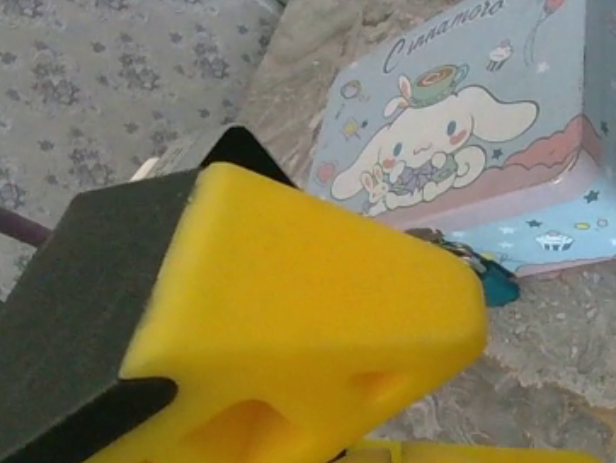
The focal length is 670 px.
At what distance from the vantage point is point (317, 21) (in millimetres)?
654

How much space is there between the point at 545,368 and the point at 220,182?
0.841 feet

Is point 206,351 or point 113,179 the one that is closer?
point 206,351

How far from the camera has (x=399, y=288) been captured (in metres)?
0.074

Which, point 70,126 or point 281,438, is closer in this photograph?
point 281,438

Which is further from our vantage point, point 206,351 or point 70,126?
point 70,126

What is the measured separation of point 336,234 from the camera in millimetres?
76

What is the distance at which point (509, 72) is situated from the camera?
0.282m

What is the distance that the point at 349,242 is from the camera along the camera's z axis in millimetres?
76

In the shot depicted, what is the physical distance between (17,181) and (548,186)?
54.7cm

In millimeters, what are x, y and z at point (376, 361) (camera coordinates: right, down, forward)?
(7, 14, 69)

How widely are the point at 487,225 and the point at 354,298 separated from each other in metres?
0.223

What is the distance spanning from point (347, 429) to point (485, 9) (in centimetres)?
28.6

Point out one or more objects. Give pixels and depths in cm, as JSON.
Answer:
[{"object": "pale blue cartoon tin", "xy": [523, 111], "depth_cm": 26.6}]

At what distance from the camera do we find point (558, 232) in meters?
0.274

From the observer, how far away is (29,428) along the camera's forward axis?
6.5 centimetres

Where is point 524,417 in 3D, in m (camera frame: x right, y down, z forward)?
(0.098, 0.084, 0.291)

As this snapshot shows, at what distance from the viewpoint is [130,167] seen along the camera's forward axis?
2.332 feet
